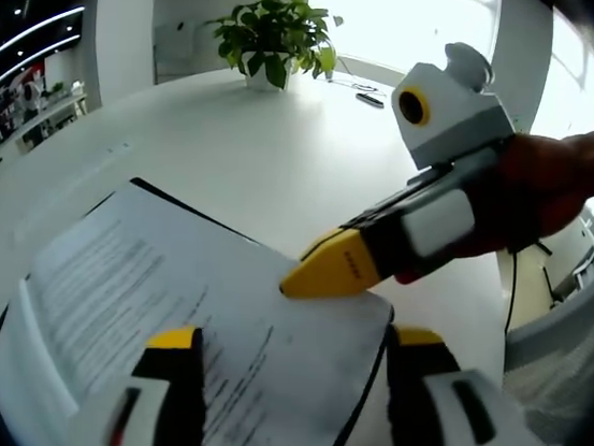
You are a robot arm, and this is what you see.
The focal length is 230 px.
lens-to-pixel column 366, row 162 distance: 32 centimeters.
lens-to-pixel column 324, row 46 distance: 53 centimeters.
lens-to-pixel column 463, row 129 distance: 9 centimeters.
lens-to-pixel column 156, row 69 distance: 226 centimeters.
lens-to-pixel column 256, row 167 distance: 27 centimeters.
